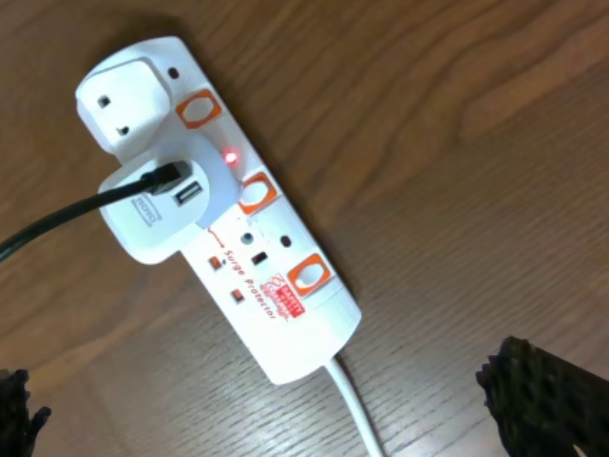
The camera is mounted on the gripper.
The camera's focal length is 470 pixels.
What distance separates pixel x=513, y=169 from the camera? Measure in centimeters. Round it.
I'd estimate 28 cm.
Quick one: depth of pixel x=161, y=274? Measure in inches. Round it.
11 in, roughly.
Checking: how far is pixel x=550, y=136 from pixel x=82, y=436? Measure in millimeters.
Just about 346 mm.
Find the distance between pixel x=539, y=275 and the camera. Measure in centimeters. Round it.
Close to 29 cm.
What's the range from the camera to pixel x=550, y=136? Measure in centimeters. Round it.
About 28 cm.
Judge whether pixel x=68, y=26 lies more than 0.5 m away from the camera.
no
